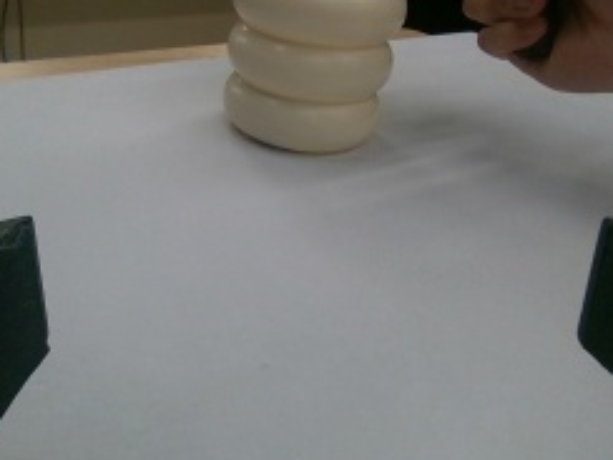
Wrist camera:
- Now find how far the point at pixel 312,59 is from pixel 146,142.
- 11.1 centimetres
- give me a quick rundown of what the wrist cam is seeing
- A cream-coloured object made of stacked, rounded rings stands on a pale white-grey surface, with its top cut off by the frame. Part of a person's hand is visible at the top right, and two dark gripper fingers show at the left and right edges.
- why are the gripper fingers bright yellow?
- They're not yellow, they're dark, almost black-green.
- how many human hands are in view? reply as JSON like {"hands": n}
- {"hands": 1}
- What is the depth value of the point at pixel 312,59?
- 30.9 centimetres
